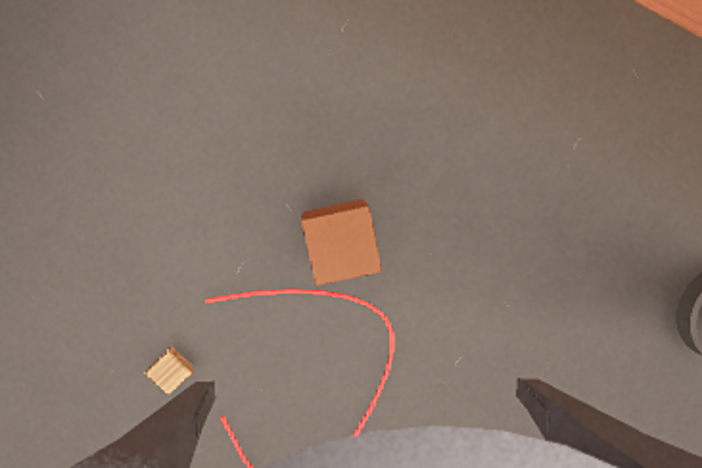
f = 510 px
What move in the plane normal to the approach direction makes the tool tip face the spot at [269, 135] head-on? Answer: left 55 mm, up 77 mm
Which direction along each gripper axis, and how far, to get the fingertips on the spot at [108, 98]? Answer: left 179 mm, up 104 mm, forward 286 mm
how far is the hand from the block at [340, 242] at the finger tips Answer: 243 mm
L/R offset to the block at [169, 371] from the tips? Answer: left 142 mm
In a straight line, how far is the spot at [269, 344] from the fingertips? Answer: 315 mm
